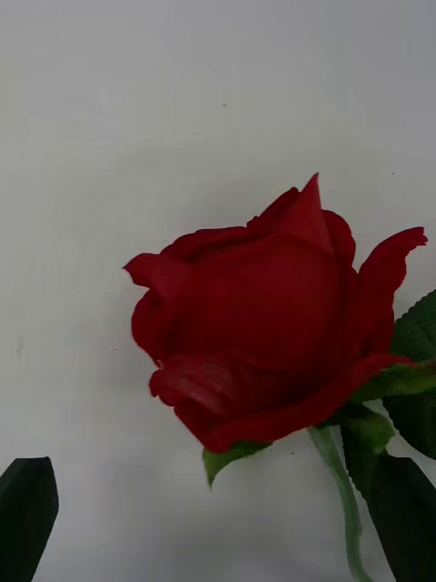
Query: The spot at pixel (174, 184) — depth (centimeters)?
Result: Roughly 14.4 centimeters.
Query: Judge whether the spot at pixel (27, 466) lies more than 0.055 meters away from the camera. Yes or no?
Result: yes
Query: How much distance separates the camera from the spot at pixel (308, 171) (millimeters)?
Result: It's roughly 143 millimeters from the lens.
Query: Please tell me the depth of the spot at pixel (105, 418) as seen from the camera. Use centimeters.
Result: Its depth is about 14.4 centimeters.
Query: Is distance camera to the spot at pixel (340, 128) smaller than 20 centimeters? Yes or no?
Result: yes
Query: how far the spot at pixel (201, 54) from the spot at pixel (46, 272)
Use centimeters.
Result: Close to 10.9 centimeters.
